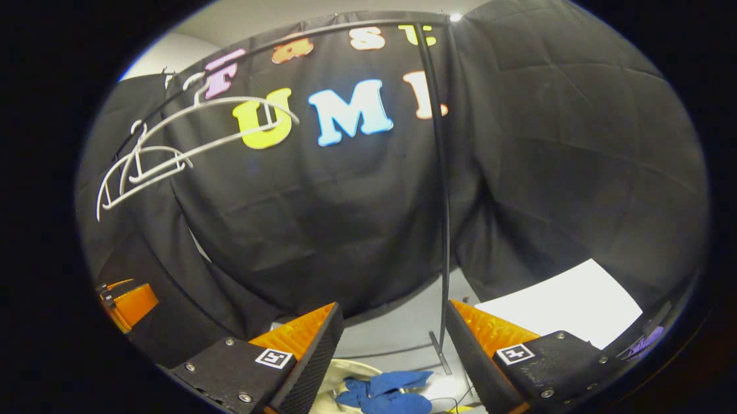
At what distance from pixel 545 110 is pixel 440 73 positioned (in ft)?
1.99

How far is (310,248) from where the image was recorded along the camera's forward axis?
976mm

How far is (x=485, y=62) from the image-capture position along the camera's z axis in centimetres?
67.9

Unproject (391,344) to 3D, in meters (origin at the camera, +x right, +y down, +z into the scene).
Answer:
(0.087, 0.752, 0.814)

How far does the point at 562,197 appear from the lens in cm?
50.7

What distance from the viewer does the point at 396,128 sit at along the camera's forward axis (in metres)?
0.93

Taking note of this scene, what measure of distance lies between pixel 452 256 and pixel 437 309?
0.41 m

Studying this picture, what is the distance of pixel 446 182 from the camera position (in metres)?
0.36

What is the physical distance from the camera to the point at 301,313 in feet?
3.48

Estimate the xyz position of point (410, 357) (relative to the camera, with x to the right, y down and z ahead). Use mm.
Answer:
(168, 774, 716)

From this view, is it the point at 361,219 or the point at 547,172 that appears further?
the point at 361,219

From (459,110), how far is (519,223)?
71.1 centimetres

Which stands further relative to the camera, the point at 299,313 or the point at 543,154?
the point at 299,313

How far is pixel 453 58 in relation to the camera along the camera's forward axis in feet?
2.68

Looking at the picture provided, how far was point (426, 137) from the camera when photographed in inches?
36.92

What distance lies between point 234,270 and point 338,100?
1.11 metres

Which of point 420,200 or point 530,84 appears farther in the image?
point 420,200

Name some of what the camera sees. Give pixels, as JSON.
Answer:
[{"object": "blue garment", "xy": [385, 395]}, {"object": "white hangers", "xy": [165, 147]}, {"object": "hamper", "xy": [331, 407]}]
